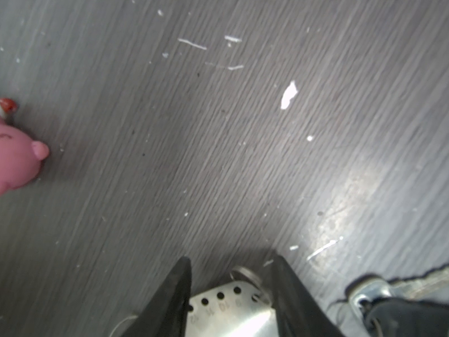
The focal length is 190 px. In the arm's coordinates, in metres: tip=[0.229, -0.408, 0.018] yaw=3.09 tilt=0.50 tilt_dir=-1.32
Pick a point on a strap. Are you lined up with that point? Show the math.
Strap: pixel (233, 309)
Spot straight below the gripper: (230, 262)
Offset right in the picture ~ 0.002 m
Offset up in the picture ~ -0.020 m
Picture right, in the arm's axes = (cos(yaw), sin(yaw)) = (cos(3.09), sin(3.09)) = (-0.999, 0.052)
Picture up, in the arm's axes = (-sin(yaw), cos(yaw)) = (-0.052, -0.999)
Move = offset right * picture right + offset up * picture up = 0.002 * (-0.999, 0.052) + (-0.020) * (-0.052, -0.999) = (-0.001, 0.020) m
New position = tip + move = (0.229, -0.408) + (-0.001, 0.020) = (0.228, -0.388) m
Distance to move = sqrt((-0.001)**2 + 0.020**2) = 0.02002 m
Lined up (within 0.02 m)? 0.02002 >= 0.02, so no
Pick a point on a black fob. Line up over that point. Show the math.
Black fob: pixel (420, 318)
Spot straight below the gripper: (230, 262)
Offset right in the picture ~ 0.088 m
Offset up in the picture ~ -0.016 m
Picture right, in the arm's axes = (cos(yaw), sin(yaw)) = (cos(3.09), sin(3.09)) = (-0.999, 0.052)
Picture up, in the arm's axes = (-sin(yaw), cos(yaw)) = (-0.052, -0.999)
Move = offset right * picture right + offset up * picture up = 0.088 * (-0.999, 0.052) + (-0.016) * (-0.052, -0.999) = (-0.087, 0.021) m
New position = tip + move = (0.229, -0.408) + (-0.087, 0.021) = (0.142, -0.387) m
Distance to move = sqrt((-0.087)**2 + 0.021**2) = 0.089 m
Lined up before the move (within 0.02 m)? 0.089 >= 0.02, so no
